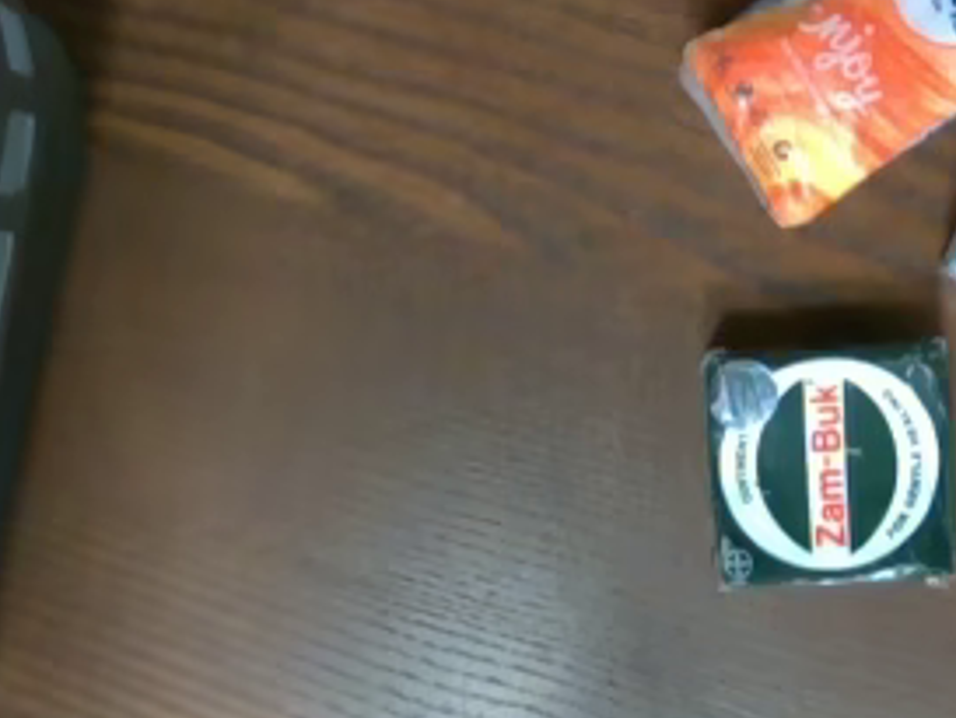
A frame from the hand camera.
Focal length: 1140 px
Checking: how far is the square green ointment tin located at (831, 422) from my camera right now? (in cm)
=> around 29.3 centimeters
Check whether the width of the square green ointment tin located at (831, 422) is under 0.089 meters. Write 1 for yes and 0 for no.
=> 1
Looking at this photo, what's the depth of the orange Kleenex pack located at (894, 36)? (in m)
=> around 0.268 meters
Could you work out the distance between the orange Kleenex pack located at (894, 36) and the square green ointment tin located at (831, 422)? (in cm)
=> around 9.4 centimeters
